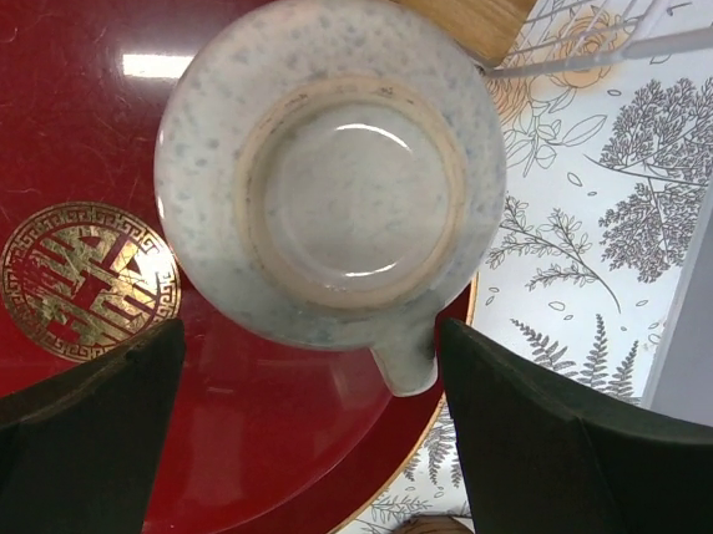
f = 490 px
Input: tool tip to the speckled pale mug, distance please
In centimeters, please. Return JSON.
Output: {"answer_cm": 6.1}
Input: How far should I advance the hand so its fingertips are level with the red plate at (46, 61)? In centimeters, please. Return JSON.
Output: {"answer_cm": 8.2}
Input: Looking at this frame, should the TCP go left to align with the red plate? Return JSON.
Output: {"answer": true}
